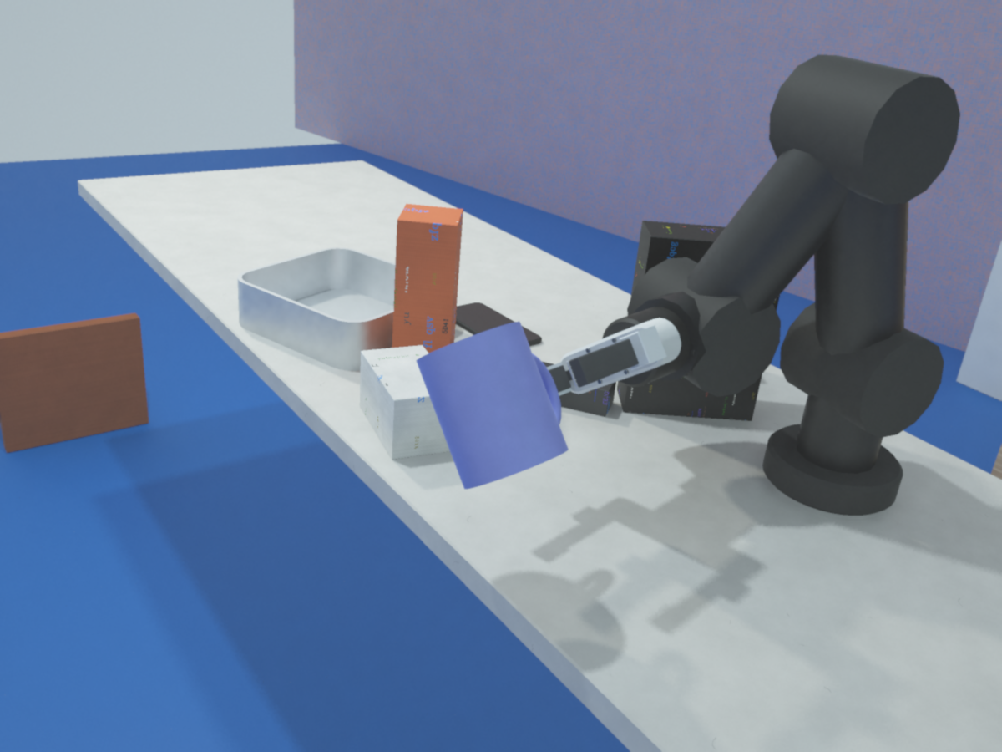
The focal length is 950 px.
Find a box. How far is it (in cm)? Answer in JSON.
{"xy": [427, 276], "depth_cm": 111.7}
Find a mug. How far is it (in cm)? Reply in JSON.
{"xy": [494, 404], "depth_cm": 73.1}
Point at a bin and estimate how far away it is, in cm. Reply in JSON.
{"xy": [327, 292], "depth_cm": 142.2}
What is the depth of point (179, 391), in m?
2.778
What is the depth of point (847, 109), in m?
0.796
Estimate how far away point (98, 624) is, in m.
1.877
